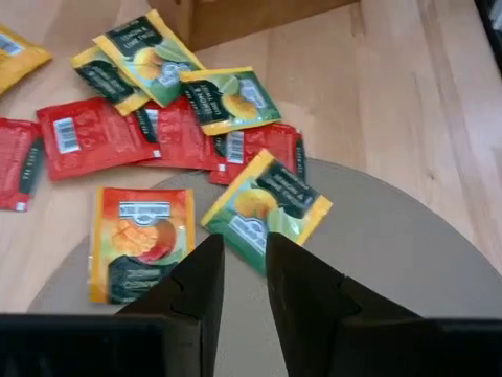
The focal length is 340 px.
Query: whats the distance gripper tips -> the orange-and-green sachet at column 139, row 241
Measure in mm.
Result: 122 millimetres
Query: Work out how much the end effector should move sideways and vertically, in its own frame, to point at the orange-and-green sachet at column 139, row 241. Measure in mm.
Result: left: 59 millimetres; down: 48 millimetres
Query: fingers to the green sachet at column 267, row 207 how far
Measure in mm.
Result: 134 millimetres
